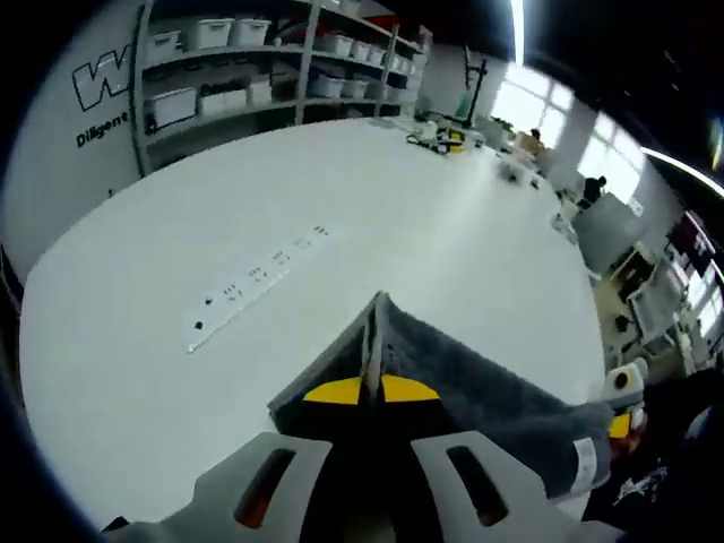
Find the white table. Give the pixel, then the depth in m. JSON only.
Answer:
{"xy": [339, 191], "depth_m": 0.471}

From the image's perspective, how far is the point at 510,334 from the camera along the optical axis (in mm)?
289

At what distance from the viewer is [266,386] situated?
19.5cm

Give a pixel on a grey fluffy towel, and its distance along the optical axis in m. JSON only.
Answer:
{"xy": [498, 390], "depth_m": 0.207}

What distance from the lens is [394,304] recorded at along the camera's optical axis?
26.8cm

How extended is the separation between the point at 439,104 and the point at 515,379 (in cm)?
565.5

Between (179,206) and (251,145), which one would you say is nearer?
(179,206)

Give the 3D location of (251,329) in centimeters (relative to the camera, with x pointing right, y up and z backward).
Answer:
(-12.4, -6.4, -23.3)

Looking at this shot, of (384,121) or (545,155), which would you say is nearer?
(384,121)

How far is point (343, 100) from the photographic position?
2323 mm

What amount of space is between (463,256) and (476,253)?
38 millimetres

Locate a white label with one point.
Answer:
(583,458)

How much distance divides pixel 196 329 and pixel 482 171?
1.032m

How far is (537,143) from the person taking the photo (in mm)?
2614

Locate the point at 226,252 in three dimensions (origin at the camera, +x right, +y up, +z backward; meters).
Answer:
(-0.199, 0.025, -0.301)

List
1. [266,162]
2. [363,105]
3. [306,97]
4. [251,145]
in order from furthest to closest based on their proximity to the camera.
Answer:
1. [363,105]
2. [306,97]
3. [251,145]
4. [266,162]

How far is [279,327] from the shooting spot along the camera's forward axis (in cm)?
24.3

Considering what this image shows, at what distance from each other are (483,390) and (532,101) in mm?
5864

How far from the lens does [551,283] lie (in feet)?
1.306

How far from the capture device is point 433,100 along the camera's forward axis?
13.680 ft
